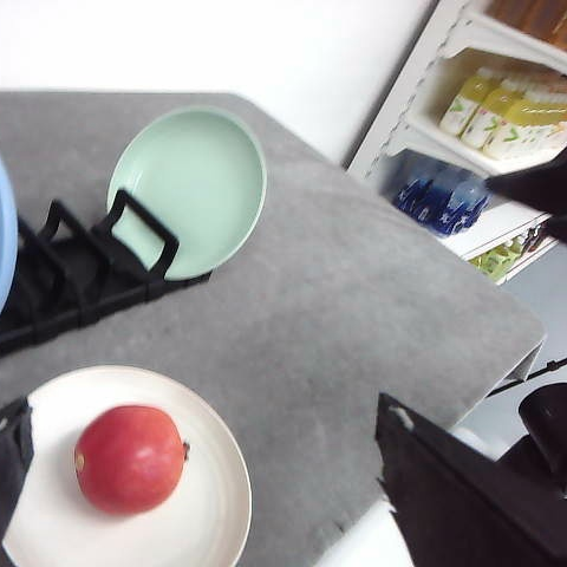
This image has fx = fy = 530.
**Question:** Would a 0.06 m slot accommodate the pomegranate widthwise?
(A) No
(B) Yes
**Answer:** (A)

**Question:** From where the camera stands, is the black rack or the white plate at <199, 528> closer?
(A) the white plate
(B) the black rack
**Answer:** (A)

